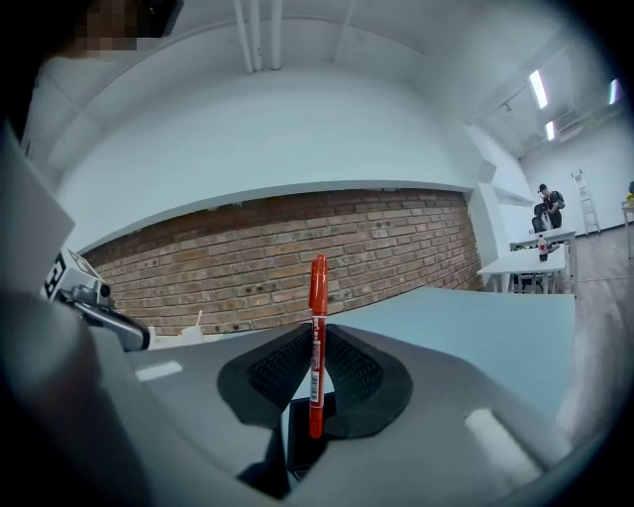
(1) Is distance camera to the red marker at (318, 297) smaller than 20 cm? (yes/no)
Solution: yes
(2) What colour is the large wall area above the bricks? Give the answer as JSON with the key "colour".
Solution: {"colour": "white"}
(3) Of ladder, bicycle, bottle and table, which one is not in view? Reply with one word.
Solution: Bicycle
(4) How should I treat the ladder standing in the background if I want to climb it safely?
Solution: Check it's stable before climbing.
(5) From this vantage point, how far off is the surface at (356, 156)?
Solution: 74.7 cm
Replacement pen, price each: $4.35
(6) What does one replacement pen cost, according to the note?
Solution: One replacement pen costs $4.35.
